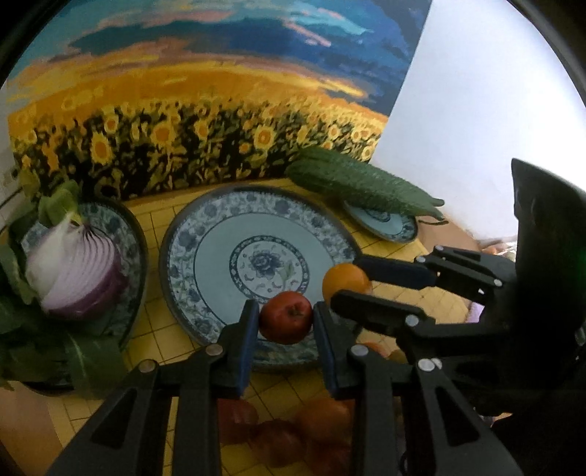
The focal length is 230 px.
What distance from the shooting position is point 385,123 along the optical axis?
304 millimetres

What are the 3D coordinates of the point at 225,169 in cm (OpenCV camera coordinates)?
(-6.5, -9.0, 23.5)

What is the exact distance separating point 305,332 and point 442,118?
43.3cm

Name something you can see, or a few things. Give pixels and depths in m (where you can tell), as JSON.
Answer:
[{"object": "red apple", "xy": [286, 317], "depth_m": 0.110}, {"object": "halved red onion", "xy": [78, 270]}, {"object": "large blue-patterned plate", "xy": [205, 256], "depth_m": 0.172}]

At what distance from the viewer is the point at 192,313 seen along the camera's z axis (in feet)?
0.445

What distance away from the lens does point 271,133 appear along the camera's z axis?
0.231m

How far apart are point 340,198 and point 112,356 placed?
0.252 metres

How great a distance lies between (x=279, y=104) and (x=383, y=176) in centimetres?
16.7

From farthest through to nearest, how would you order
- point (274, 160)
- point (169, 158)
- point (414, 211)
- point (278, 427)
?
point (414, 211)
point (274, 160)
point (169, 158)
point (278, 427)

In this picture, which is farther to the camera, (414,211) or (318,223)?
(414,211)

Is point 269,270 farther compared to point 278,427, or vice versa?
point 269,270

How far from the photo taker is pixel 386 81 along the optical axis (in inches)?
9.19

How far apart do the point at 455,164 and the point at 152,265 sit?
521 millimetres

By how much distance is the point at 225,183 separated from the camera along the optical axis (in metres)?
0.247

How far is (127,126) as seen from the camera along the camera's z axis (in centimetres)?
13.9

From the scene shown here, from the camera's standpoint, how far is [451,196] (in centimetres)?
38.3

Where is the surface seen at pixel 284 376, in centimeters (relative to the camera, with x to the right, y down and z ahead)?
(0.0, 8.9, 13.9)

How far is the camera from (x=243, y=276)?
173 millimetres
